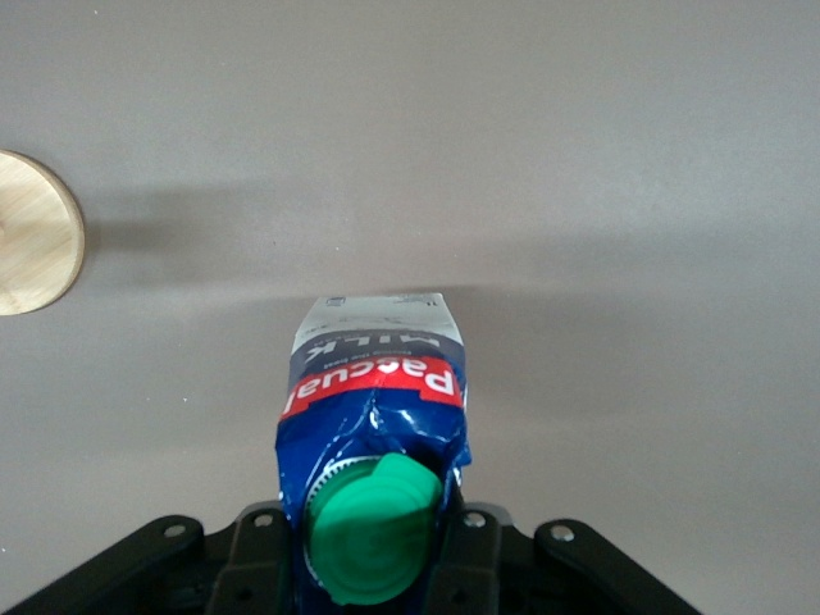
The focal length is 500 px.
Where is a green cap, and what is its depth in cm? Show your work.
Position in the image: (372, 518)
Endpoints: (306, 529), (433, 529)
Apparent span = 433 - 306 = 127 px
Real span ~ 3.0 cm
Distance = focal length * real span / apparent span = 500 * 3.0 / 127 = 11.8 cm
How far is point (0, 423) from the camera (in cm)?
40.3
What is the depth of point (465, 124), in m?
0.38
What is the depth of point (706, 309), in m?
0.41
